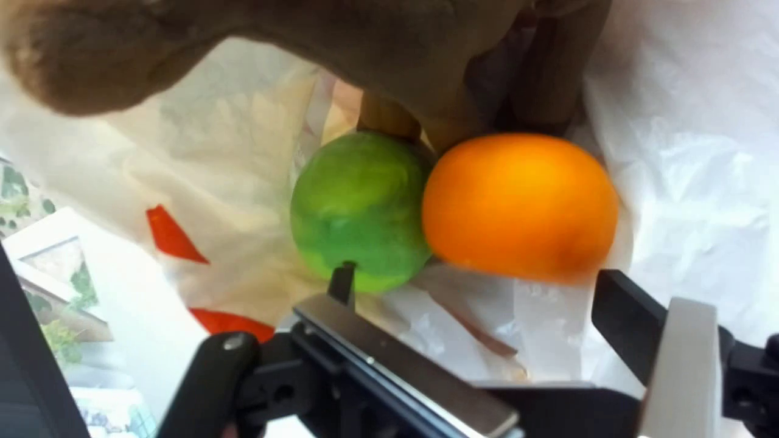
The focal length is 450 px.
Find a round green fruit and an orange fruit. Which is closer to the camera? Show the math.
Round green fruit: at (355, 218), depth ≈ 19.1 cm
Orange fruit: at (520, 202), depth ≈ 16.2 cm
Depths: 16.2 < 19.1
Closer to the camera: orange fruit
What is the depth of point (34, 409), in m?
0.882
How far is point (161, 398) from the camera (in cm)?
46.4
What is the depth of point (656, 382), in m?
0.086
